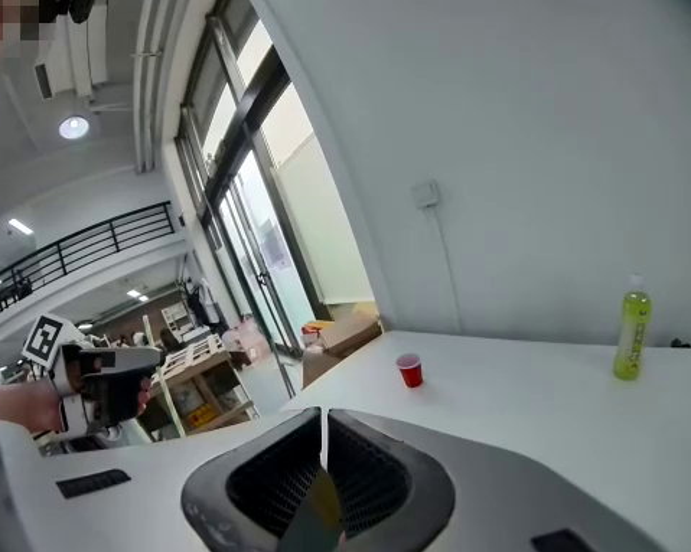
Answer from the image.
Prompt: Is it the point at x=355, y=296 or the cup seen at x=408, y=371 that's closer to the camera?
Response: cup seen at x=408, y=371

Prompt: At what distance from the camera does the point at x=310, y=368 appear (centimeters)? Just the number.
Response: 105.1

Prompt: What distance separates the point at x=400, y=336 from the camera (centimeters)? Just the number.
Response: 84.8

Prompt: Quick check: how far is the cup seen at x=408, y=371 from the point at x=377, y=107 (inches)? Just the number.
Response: 35.0

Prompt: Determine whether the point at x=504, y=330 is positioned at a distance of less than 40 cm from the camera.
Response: no

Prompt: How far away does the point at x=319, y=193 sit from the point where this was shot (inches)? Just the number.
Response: 58.3

